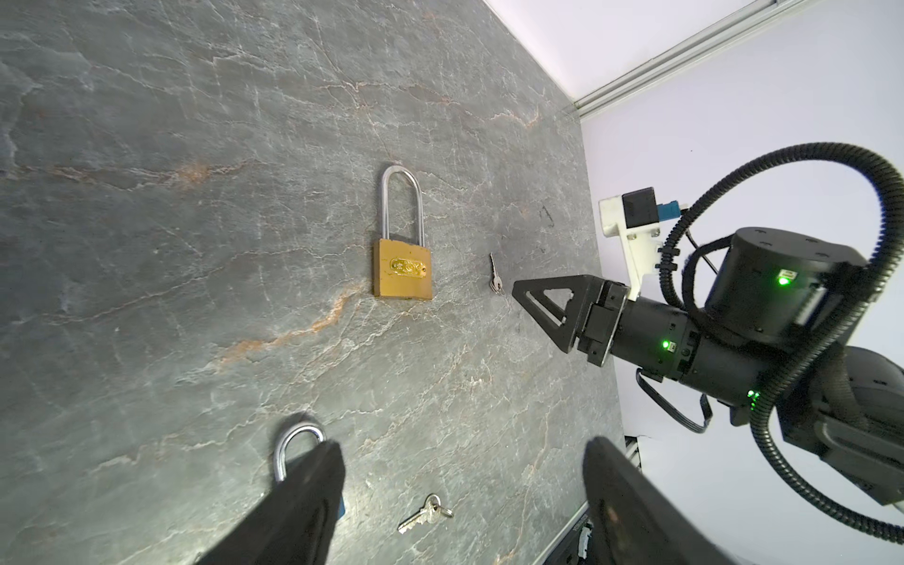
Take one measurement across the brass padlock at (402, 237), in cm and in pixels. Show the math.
True size ≈ 12.1 cm
Edge pixels: (401, 165), (403, 297)
Apparent size = √((403 - 401)² + (297 - 165)²) = 132 px
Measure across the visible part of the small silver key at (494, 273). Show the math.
True size ≈ 4.0 cm
Edge pixels: (493, 259), (496, 293)
Apparent size = √((496 - 493)² + (293 - 259)²) = 34 px
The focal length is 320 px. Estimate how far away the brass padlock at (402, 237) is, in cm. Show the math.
Depth = focal length × true size / apparent size = 320 × 12.1 / 132 = 29.3 cm
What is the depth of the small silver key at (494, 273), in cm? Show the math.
Depth = focal length × true size / apparent size = 320 × 4.0 / 34 = 37.6 cm
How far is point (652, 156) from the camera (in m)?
0.69
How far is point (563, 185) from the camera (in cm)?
60.1
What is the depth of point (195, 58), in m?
0.20
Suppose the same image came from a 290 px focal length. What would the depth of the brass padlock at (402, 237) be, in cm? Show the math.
Depth = focal length × true size / apparent size = 290 × 12.1 / 132 = 26.6 cm
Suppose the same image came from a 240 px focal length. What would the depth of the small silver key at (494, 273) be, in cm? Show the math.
Depth = focal length × true size / apparent size = 240 × 4.0 / 34 = 28.2 cm
